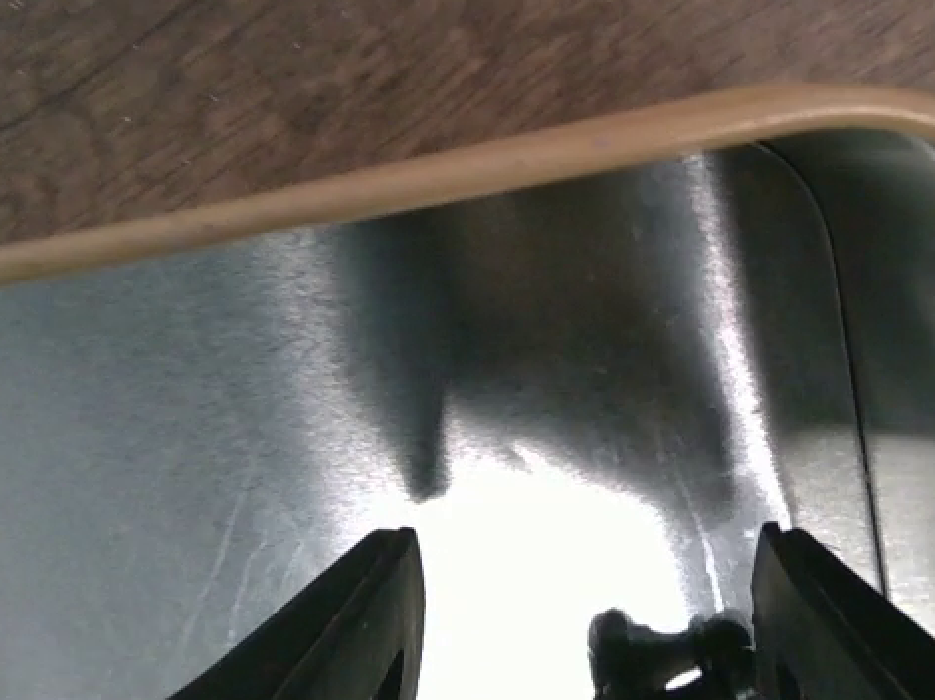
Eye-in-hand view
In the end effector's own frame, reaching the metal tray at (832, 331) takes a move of 3.4 centimeters right, 2.1 centimeters up and 2.5 centimeters forward.
